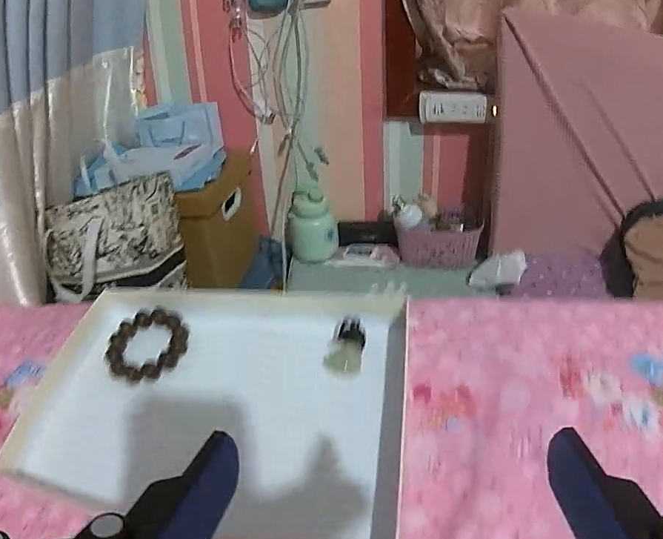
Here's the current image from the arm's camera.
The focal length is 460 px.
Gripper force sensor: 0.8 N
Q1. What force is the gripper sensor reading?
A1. The gripper force sensor reads 0.8 N.

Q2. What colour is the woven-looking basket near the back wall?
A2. Pink

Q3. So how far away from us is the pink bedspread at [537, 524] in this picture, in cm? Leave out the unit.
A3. 24.6

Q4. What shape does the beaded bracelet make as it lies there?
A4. It makes a round ring.

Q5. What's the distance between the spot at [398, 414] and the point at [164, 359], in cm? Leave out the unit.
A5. 21.8

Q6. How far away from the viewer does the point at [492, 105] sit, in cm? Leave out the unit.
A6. 88.0

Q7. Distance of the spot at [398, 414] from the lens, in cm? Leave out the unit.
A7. 32.0

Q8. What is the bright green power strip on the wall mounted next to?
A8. The power strip is white, not bright green, and it is next to the pink draped fabric.

